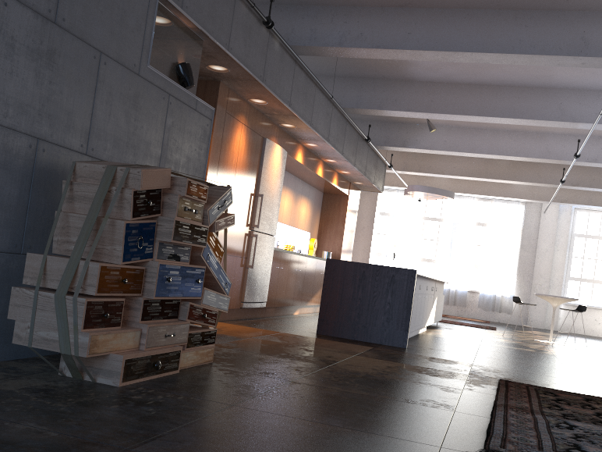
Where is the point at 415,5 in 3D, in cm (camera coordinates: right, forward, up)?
(132, 809, 254)

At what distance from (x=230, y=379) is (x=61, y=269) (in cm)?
135

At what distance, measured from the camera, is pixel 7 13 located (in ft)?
12.4

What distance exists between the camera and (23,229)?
13.4 feet

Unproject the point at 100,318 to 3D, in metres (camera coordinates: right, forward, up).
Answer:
(-1.09, 3.74, -0.51)

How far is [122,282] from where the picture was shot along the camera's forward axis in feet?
12.8

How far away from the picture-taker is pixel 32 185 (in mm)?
4115

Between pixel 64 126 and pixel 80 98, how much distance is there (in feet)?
0.79

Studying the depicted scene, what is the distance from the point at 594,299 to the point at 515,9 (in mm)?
15164

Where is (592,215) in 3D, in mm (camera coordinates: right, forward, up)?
(8819, 21002, 325)

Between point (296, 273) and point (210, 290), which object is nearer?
point (210, 290)

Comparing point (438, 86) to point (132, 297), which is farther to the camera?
point (438, 86)

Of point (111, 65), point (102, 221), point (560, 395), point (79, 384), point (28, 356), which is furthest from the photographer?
point (560, 395)

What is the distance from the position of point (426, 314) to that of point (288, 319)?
2563mm

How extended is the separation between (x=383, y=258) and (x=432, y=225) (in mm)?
1901

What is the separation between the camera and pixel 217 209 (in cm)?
482

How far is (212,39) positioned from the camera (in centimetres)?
625

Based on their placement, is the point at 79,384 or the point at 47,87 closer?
the point at 79,384

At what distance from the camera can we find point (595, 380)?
7.57 meters

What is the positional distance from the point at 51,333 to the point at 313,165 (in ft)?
27.3

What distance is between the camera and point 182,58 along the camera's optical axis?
5968 mm

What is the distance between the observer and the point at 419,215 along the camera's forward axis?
22.2 m

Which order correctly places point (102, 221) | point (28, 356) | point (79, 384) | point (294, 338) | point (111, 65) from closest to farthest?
point (79, 384) < point (102, 221) < point (28, 356) < point (111, 65) < point (294, 338)
